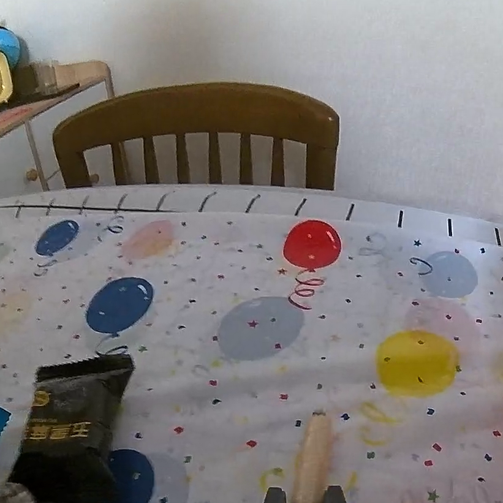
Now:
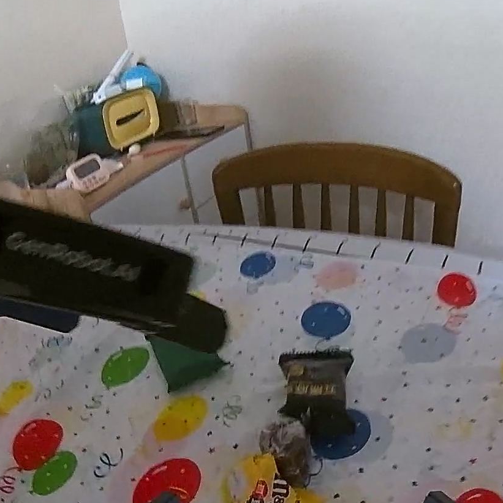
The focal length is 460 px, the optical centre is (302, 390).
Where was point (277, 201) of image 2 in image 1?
[130, 159]
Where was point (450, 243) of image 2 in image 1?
[325, 188]
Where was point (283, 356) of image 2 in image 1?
[41, 372]
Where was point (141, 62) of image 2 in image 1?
[0, 25]
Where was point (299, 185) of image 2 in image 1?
[150, 139]
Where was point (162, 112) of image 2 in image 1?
[18, 77]
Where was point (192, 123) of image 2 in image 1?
[51, 85]
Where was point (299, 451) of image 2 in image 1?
out of view
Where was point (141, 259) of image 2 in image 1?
moved
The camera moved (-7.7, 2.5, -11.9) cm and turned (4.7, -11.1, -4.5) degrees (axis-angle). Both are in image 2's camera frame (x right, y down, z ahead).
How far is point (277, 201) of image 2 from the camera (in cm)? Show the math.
In image 1: (130, 159)
Lens distortion: too large to triangulate
Depth by eye ≈ 82.9 cm
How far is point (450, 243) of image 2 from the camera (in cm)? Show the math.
In image 1: (325, 188)
Lens distortion: too large to triangulate
Depth by eye ≈ 70.6 cm
